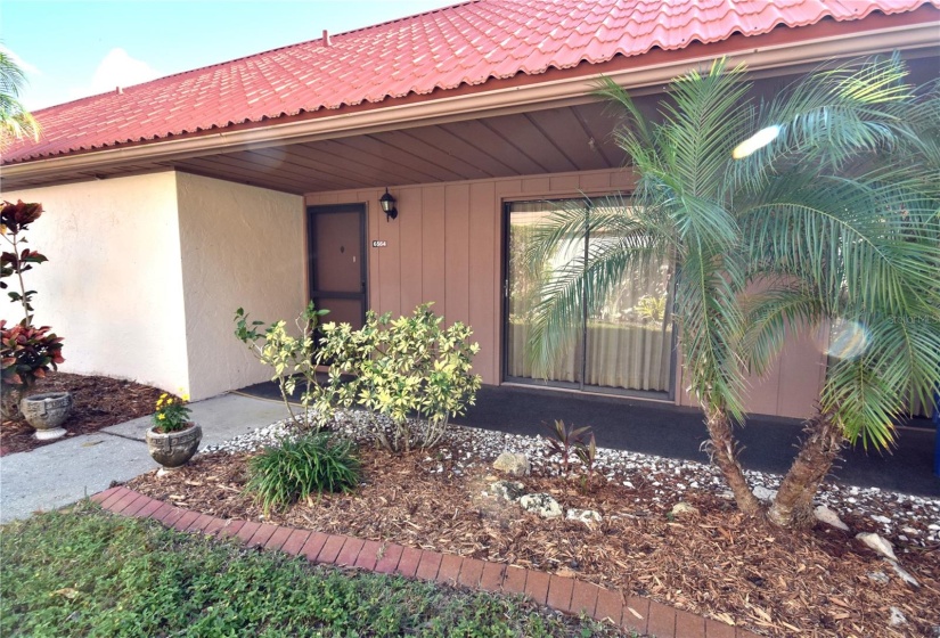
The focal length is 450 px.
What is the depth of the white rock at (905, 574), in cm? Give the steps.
Edge pixels: (886, 559), (919, 587)
Physical span ≈ 18.6 cm
Apparent span = √((919 − 886)² + (587 − 559)²) = 43 px
Depth = focal length × physical span / apparent span = 450 × 18.6 / 43 = 194.7 cm
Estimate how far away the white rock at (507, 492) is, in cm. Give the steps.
Edge pixels: (488, 488), (525, 492)
Physical span ≈ 22.1 cm
Apparent span = √((525 − 488)² + (492 − 488)²) = 37 px
Depth = focal length × physical span / apparent span = 450 × 22.1 / 37 = 268.8 cm
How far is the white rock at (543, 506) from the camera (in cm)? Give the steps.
Edge pixels: (520, 496), (563, 514)
Physical span ≈ 25.5 cm
Apparent span = √((563 − 520)² + (514 − 496)²) = 47 px
Depth = focal length × physical span / apparent span = 450 × 25.5 / 47 = 244.1 cm
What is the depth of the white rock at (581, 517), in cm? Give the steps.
Edge pixels: (566, 510), (601, 522)
Physical span ≈ 19.8 cm
Apparent span = √((601 − 566)² + (522 − 510)²) = 37 px
Depth = focal length × physical span / apparent span = 450 × 19.8 / 37 = 240.8 cm
